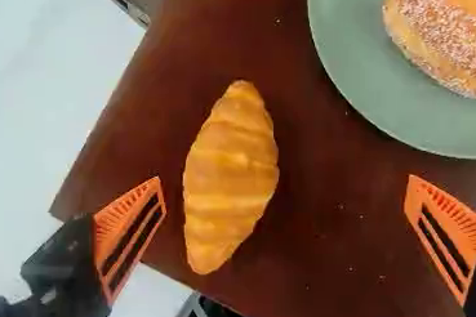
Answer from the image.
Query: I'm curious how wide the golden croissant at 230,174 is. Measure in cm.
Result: Looks like 6.8 cm.
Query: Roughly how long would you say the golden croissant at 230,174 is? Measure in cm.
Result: Approximately 12.8 cm.
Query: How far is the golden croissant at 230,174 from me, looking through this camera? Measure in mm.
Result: The depth is 211 mm.
